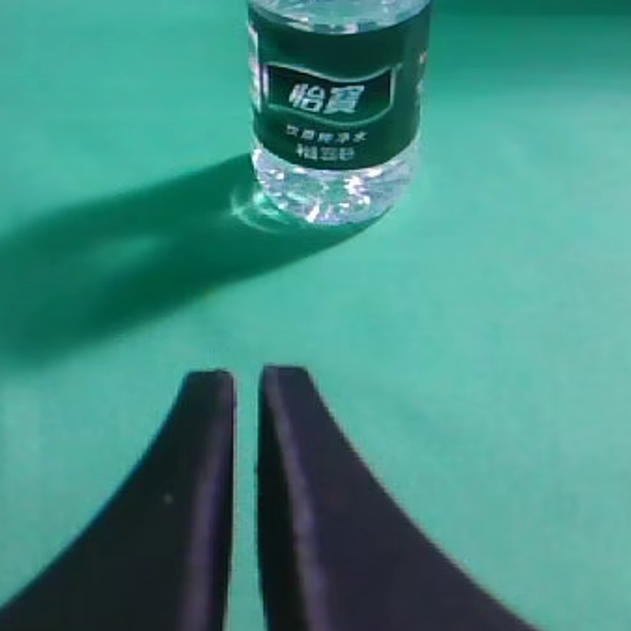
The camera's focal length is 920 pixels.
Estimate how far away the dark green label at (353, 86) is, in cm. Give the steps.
Actual size ≈ 5.4 cm
Edge pixels: (252, 88), (418, 85)
Apparent size = √((418 - 252)² + (88 - 85)²) = 166 px
Depth = focal length × actual size / apparent size = 920 × 5.4 / 166 = 29.9 cm
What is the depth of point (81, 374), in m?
0.288
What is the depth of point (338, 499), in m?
0.086
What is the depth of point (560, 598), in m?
0.225
